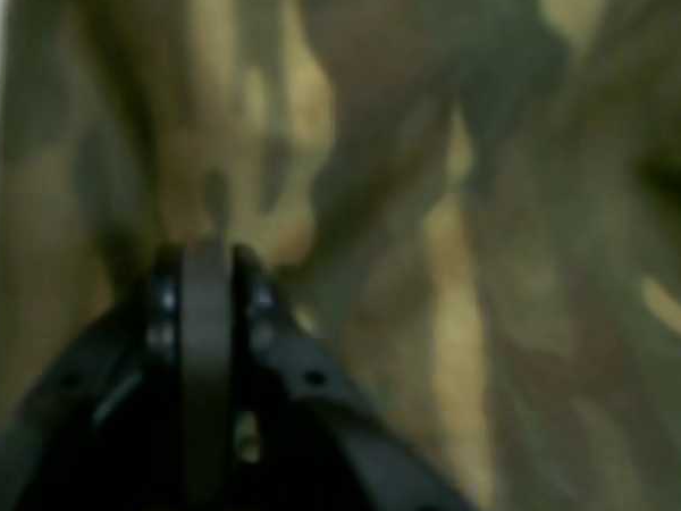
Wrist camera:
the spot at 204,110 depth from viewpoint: 136 millimetres
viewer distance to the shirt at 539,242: 160 millimetres
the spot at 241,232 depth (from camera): 132 millimetres
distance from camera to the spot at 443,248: 150 millimetres
